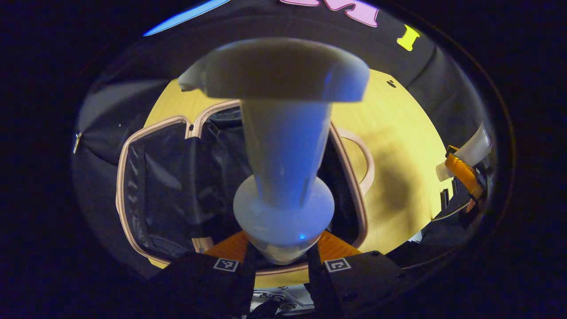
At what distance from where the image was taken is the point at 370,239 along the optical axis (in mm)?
213

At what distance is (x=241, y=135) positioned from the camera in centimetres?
25.9

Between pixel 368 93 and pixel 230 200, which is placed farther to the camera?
pixel 368 93

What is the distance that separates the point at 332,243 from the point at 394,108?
53.2 cm

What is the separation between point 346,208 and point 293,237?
0.14 metres

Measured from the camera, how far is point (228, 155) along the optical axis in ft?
0.79

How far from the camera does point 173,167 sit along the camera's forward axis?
7.43 inches

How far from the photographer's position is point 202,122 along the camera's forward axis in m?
0.22

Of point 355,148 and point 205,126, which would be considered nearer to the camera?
point 205,126

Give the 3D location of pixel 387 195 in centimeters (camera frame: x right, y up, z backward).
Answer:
(22.3, -8.3, -25.2)

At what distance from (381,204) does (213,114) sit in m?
0.40

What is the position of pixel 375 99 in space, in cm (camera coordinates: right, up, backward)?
(29.9, 24.1, -36.9)

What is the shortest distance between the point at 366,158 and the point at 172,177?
382mm

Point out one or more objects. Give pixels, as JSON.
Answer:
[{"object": "pump bottle", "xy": [283, 146]}, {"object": "open suitcase", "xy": [133, 186]}]

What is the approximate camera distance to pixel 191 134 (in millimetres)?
207

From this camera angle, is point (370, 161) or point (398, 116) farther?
point (398, 116)

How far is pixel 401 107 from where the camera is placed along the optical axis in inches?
14.94

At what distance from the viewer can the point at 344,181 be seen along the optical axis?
0.19m
